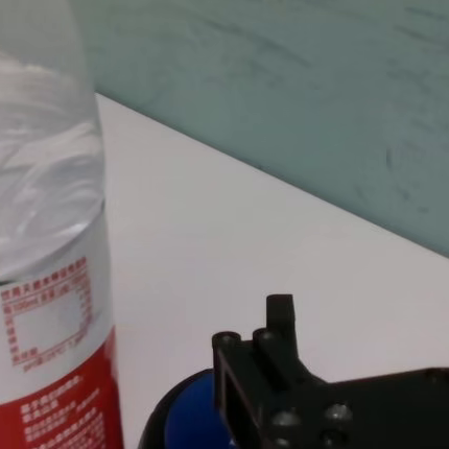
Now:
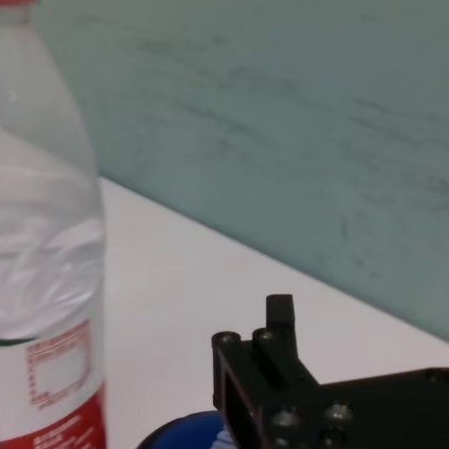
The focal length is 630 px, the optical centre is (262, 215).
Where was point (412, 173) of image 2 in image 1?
out of view
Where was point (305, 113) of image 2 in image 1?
[346, 29]
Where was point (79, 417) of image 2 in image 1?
[80, 377]
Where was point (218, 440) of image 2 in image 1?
hidden
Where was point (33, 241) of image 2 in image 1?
[1, 152]
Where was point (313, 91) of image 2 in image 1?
[356, 3]
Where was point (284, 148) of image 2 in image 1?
[321, 72]
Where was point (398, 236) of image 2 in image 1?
out of view
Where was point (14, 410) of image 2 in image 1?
out of view
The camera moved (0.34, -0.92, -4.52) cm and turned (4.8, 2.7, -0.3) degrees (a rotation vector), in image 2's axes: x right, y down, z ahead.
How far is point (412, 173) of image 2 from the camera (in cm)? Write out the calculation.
Match in image 1: out of view, so can't triangulate
Estimated depth: about 40.7 cm
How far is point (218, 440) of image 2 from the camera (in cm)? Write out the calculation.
Match in image 1: hidden, so can't triangulate
Estimated depth: about 25.8 cm
